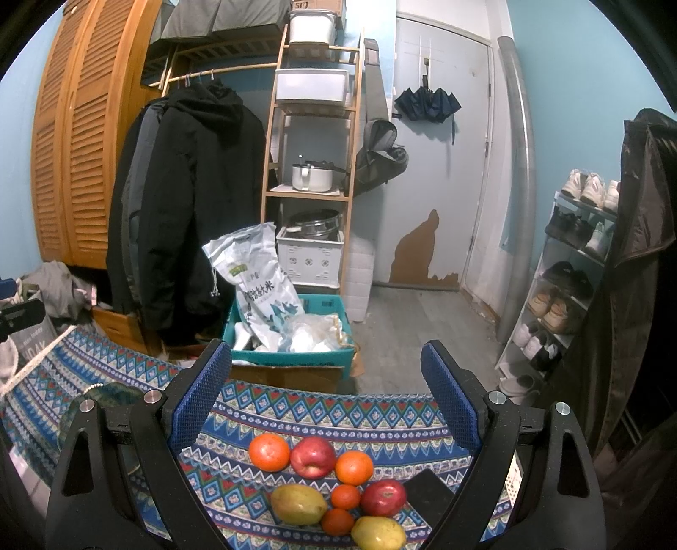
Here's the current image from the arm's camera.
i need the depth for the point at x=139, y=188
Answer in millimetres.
570 millimetres

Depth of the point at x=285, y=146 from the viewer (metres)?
1.009 metres

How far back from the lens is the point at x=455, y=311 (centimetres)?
154.6 centimetres

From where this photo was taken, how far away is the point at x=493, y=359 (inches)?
43.9 inches

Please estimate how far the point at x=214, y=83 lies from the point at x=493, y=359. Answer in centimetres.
175.3 centimetres

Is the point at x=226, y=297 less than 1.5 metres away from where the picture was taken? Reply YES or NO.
YES

